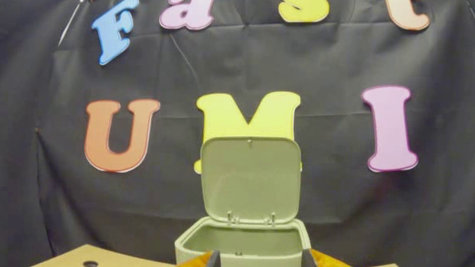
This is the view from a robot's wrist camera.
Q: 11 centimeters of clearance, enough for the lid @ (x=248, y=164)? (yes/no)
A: No.
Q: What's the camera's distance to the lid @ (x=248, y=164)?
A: About 49.2 centimeters.
